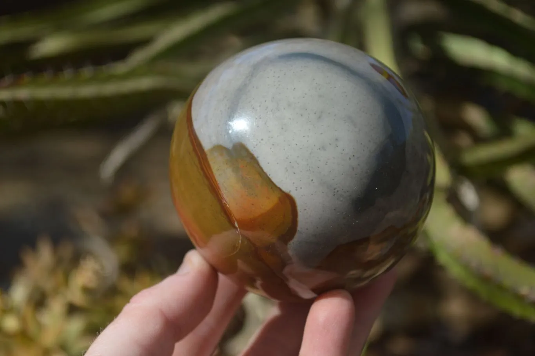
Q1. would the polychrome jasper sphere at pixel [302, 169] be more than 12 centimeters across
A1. No.

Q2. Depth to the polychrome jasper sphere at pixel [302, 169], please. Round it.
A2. The camera is 25 centimeters from the polychrome jasper sphere at pixel [302, 169].

